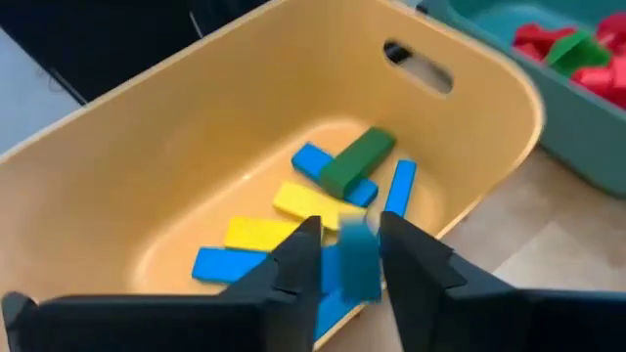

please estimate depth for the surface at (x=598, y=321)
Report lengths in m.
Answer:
0.035 m
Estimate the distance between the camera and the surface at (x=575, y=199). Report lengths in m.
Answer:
0.240 m
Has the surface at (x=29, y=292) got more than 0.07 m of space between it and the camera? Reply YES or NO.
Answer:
YES
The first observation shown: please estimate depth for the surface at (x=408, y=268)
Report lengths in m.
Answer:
0.075 m
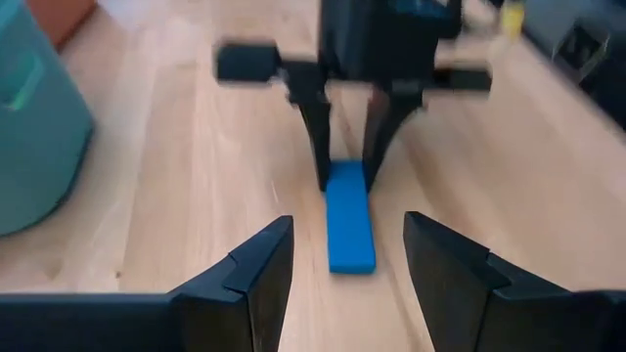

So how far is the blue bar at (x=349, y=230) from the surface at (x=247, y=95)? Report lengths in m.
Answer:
0.199 m
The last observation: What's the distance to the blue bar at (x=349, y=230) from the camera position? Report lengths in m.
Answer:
0.223 m
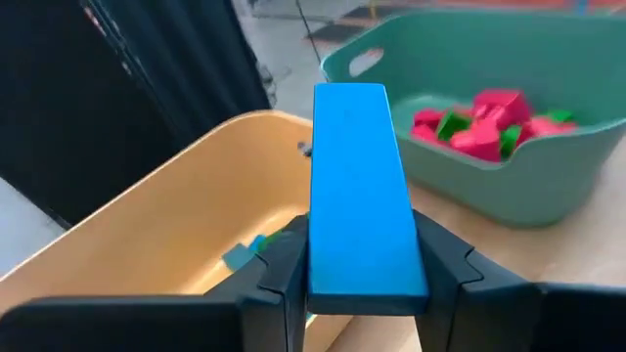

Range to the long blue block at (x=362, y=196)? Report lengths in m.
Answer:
0.092 m
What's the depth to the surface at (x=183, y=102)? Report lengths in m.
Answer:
1.267 m
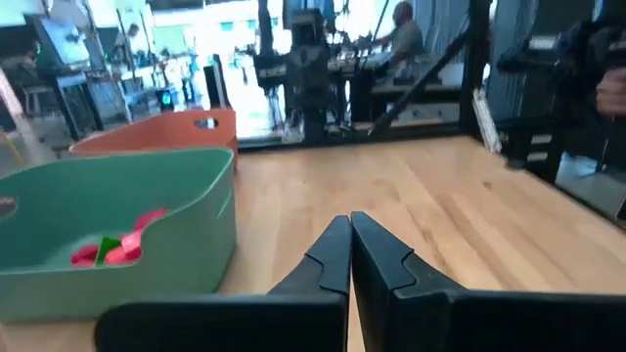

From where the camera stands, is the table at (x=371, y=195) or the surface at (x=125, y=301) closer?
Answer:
The surface at (x=125, y=301)
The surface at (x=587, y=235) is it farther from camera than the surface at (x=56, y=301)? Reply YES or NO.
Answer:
YES
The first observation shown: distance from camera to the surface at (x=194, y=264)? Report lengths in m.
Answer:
0.241 m
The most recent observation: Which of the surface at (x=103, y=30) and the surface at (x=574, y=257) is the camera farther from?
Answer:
The surface at (x=103, y=30)
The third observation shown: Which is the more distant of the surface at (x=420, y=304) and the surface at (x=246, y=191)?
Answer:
The surface at (x=246, y=191)
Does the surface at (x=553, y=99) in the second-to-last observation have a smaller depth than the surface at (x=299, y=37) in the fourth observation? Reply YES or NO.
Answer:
YES
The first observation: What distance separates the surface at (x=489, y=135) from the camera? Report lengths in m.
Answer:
0.182 m
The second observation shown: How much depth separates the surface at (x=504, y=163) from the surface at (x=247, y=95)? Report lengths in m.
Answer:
0.075 m
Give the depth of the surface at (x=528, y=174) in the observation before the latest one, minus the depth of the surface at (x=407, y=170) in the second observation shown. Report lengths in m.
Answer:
-0.042 m
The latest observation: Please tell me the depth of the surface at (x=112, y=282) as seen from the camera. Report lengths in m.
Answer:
0.283 m
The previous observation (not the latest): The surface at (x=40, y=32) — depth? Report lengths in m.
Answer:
0.937 m
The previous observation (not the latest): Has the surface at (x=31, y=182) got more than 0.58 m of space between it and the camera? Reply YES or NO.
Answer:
YES
